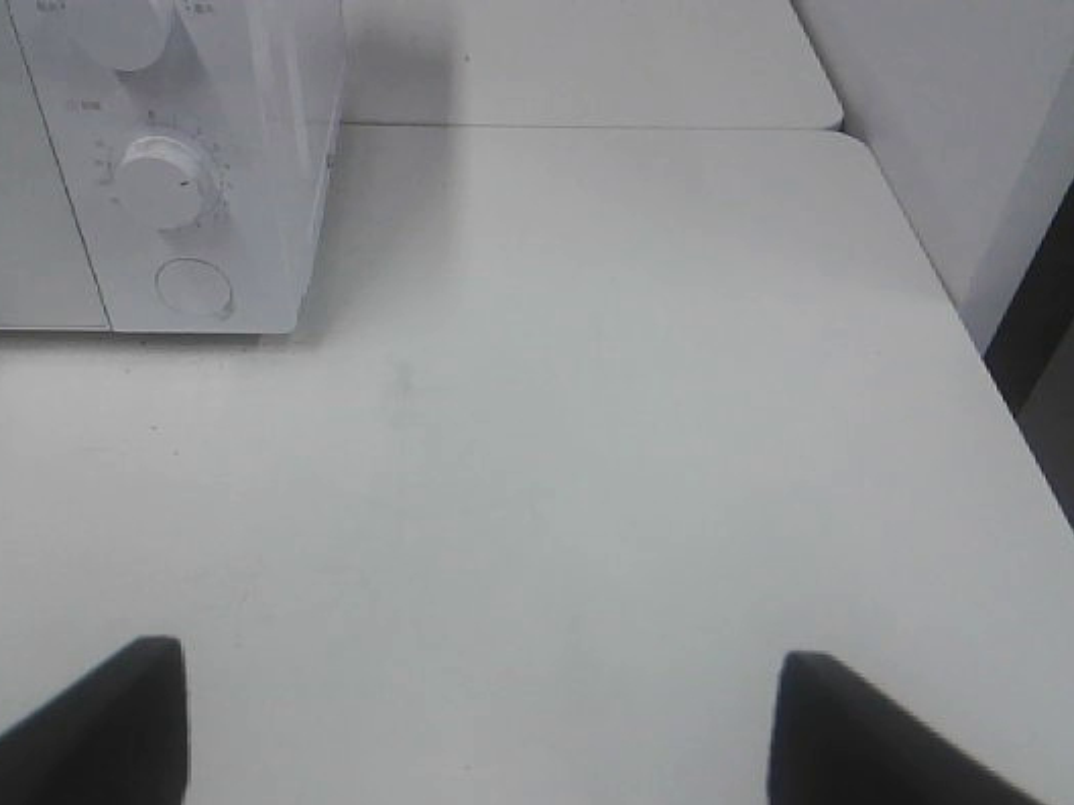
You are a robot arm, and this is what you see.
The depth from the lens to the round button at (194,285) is 48.7 cm.
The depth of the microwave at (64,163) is 44.0 cm.
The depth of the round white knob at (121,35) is 38.6 cm.
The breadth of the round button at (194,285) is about 3.4 cm.
